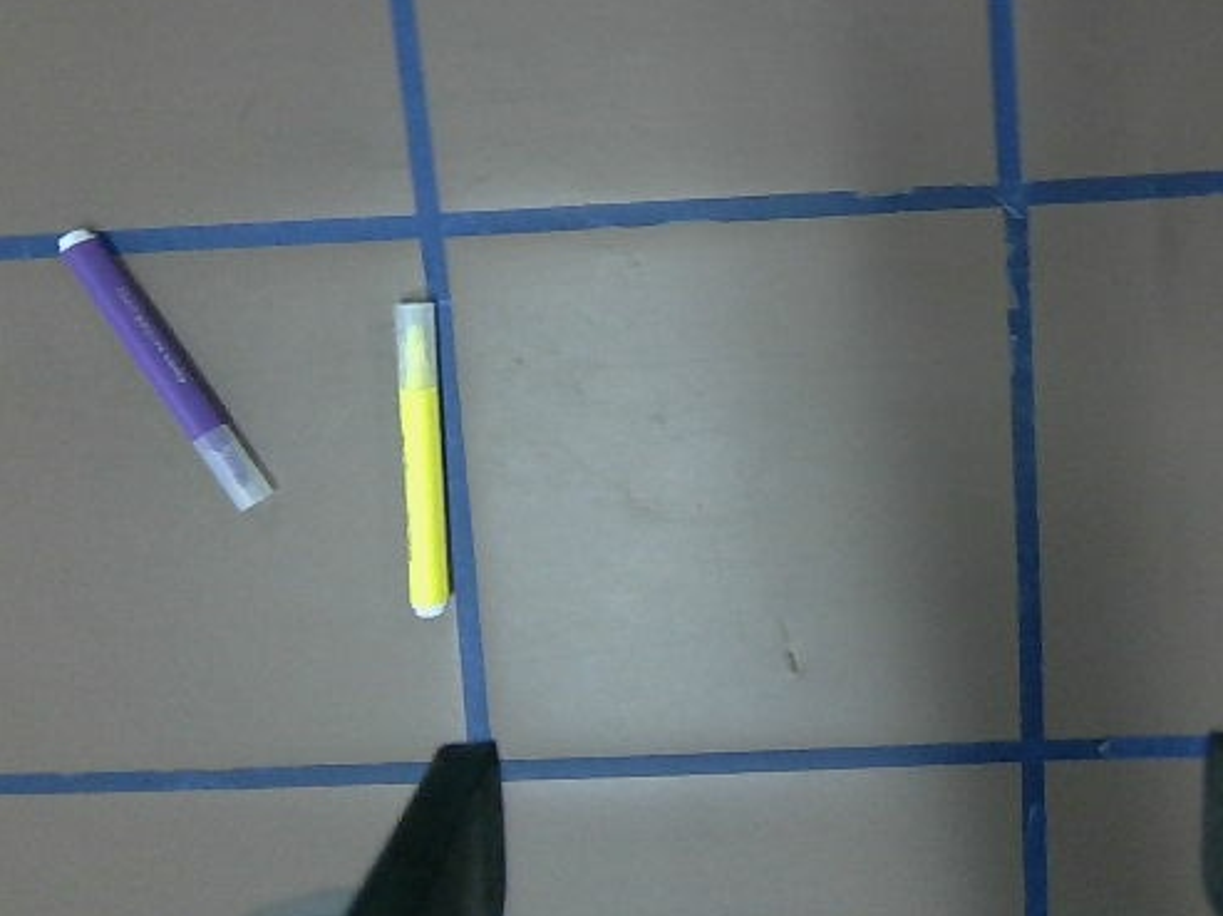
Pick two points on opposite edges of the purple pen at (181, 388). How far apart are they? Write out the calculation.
True span ≈ 13.4 cm
Endpoints: (72, 232), (260, 501)
Span in the image = √((260 − 72)² + (501 − 232)²) = 328 px
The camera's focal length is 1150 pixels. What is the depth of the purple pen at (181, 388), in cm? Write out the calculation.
Depth = focal length × true span ÷ span in the image = 1150 × 13.4 ÷ 328 = 47.0 cm
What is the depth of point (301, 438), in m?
0.488
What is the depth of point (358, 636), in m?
0.499
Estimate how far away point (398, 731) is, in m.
0.505
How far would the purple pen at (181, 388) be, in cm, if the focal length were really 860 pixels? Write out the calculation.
Depth = focal length × true span ÷ span in the image = 860 × 13.4 ÷ 328 = 35.1 cm
